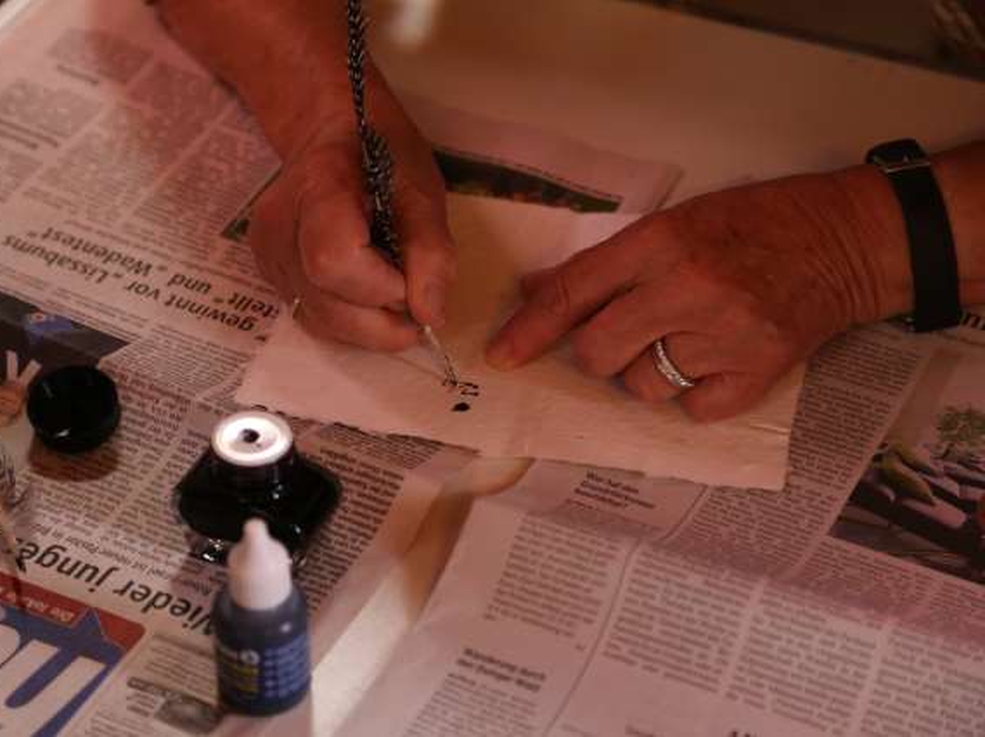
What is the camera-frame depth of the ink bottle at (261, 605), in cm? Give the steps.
Edge pixels: (253, 518), (266, 717)
True size across the line of sight ≈ 6.9 cm
Size in pixels = √((266 − 253)² + (717 − 518)²) = 199 px
Focal length ≈ 2880 px
Depth = focal length × true size / size in pixels = 2880 × 6.9 / 199 = 99.9 cm
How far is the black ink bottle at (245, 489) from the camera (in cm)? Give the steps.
Edge pixels: (174, 489), (340, 488)
True size across the line of sight ≈ 6.1 cm
Size in pixels = √((340 − 174)² + (489 − 488)²) = 166 px
Depth = focal length × true size / size in pixels = 2880 × 6.1 / 166 = 105.8 cm
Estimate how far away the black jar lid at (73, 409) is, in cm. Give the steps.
Edge pixels: (26, 409), (121, 409)
True size across the line of sight ≈ 3.6 cm
Size in pixels = 121 − 26 = 95 px
Depth = focal length × true size / size in pixels = 2880 × 3.6 / 95 = 109.1 cm
